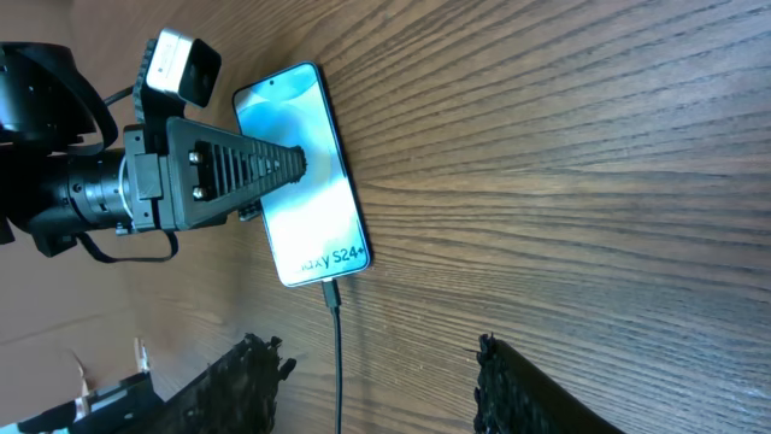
Does the hand's line of travel pass the phone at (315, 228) at a distance of 30 millimeters or less? Yes or no?
=> No
Forward gap along the approach axis between gripper tips and the phone?
=> 201 millimeters
